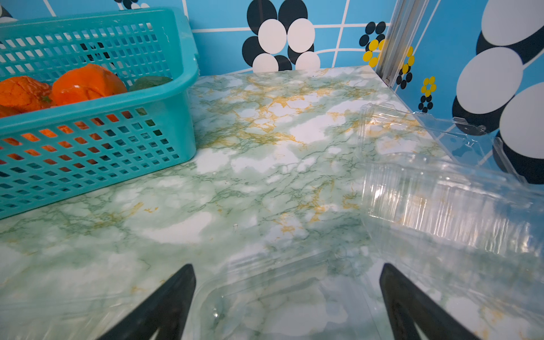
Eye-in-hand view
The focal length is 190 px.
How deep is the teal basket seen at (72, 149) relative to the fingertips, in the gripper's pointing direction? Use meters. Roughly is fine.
Looking down the gripper's axis, the fingertips are behind the teal basket seen at (72, 149) by 0.09 meters.

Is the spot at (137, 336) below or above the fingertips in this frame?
In the frame, the spot at (137, 336) is below the fingertips.

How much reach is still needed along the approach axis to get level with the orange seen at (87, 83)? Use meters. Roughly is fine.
The forward distance from the fingertips along the gripper's axis to the orange seen at (87, 83) is 0.19 meters.

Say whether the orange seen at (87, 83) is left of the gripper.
Yes

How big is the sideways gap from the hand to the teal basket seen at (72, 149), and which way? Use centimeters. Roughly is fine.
Relative to the jaws, the side-to-side position of the teal basket seen at (72, 149) is 19 centimeters left.

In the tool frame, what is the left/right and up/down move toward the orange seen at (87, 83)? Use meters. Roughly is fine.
In the gripper's frame, pointing the fingers straight at the orange seen at (87, 83) calls for a shift of 0.25 meters left and 0.07 meters up.

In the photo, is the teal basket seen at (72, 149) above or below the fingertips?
The teal basket seen at (72, 149) appears above the fingertips in the photo.

